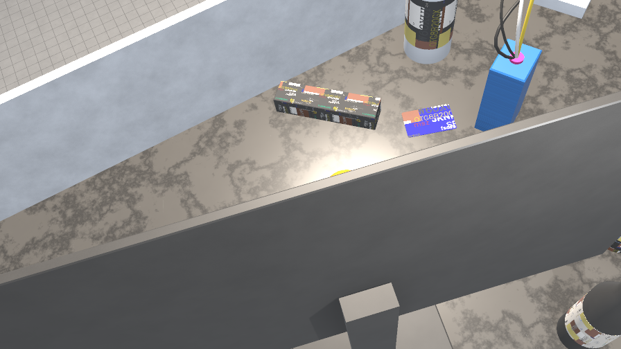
camera-nearest of the card near (428, 120) and the spot at (611, 345):
spot at (611, 345)
the box near (328, 104) distance from viewpoint (mm):
959
the spot at (287, 110) observed depth (mm):
996
Euclidean the box near (328, 104)–the card near (428, 120) (mm):
180
measured depth of the spot at (577, 347) (mm):
734
Euclidean the spot at (490, 160)–the spot at (577, 347) (mm):
496
farther object (the spot at (542, 127) | the spot at (91, 82)):
spot at (91, 82)
the spot at (287, 110) / the spot at (611, 345) distance (mm):
628
